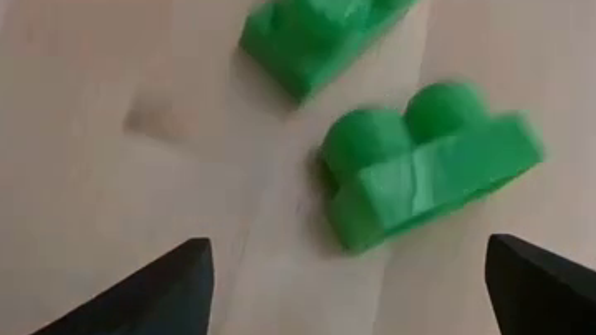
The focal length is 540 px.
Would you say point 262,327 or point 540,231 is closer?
point 262,327

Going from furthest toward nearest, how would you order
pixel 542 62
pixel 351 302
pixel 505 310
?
pixel 542 62, pixel 351 302, pixel 505 310

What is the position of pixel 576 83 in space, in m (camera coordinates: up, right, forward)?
(0.035, 0.117, 0.226)

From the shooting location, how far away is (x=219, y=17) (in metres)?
0.19

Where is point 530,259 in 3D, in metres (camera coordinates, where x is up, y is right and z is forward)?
(-0.016, 0.040, 0.092)

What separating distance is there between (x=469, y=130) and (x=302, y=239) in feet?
0.20

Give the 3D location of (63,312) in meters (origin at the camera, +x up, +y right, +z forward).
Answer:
(-0.041, -0.066, 0.151)

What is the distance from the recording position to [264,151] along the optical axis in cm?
18.0

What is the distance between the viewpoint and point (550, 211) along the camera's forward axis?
0.668 ft

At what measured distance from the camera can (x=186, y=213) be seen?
168mm

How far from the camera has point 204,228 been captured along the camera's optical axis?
168 millimetres

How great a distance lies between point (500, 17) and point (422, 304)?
0.13 meters

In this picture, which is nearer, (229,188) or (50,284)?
(50,284)

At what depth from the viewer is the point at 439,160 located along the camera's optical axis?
15.7cm

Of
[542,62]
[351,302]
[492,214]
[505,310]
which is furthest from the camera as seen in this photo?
[542,62]

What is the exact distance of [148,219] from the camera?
0.539 ft

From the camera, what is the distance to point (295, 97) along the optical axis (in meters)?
0.18

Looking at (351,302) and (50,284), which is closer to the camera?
(50,284)

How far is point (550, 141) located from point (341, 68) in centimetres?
9.1

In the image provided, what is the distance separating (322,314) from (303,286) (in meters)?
0.01

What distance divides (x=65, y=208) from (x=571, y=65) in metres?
0.21

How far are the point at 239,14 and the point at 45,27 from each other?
6.5cm

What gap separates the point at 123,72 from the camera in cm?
17.6
